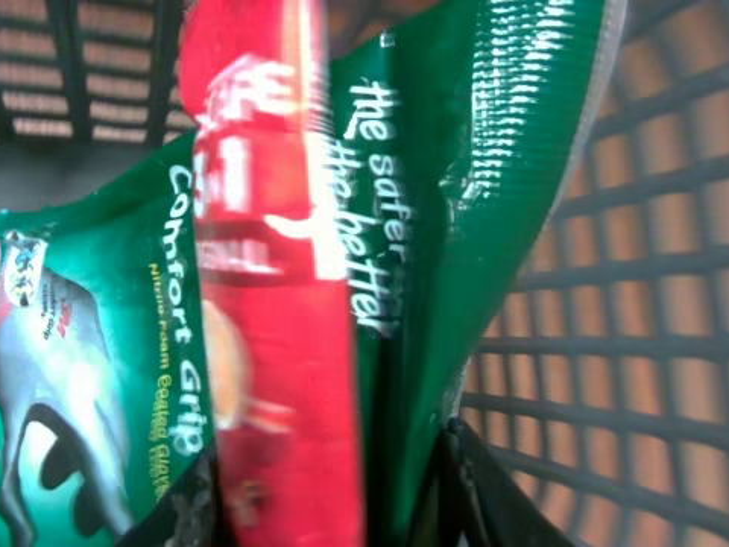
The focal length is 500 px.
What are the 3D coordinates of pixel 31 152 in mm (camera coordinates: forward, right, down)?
(263, -181, -65)

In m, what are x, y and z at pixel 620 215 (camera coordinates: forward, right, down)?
(0.231, 0.120, -0.027)

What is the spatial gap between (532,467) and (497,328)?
0.080 metres

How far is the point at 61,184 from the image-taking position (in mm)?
271

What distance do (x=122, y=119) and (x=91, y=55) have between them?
0.051m

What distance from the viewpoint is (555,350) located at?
0.266 meters

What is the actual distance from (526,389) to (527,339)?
0.095 feet

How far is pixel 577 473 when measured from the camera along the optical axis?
0.255 m

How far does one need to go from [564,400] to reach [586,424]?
16 mm

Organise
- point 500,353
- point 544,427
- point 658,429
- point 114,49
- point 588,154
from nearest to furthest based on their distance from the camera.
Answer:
point 114,49 < point 658,429 < point 588,154 < point 544,427 < point 500,353

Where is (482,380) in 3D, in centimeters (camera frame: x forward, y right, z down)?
(31.1, 7.4, 6.7)

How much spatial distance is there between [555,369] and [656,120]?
0.431 ft

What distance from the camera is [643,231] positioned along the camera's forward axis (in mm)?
223

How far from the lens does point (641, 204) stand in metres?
0.223

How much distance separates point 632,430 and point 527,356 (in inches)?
2.59

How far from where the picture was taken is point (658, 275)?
0.218m

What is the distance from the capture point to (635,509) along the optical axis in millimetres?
228

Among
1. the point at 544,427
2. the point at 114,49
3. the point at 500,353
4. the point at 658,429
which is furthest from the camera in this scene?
the point at 500,353

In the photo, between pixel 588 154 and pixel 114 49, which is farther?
pixel 588 154

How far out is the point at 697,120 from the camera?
199 millimetres

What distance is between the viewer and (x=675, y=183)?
0.209m

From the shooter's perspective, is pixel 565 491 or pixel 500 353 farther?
pixel 500 353
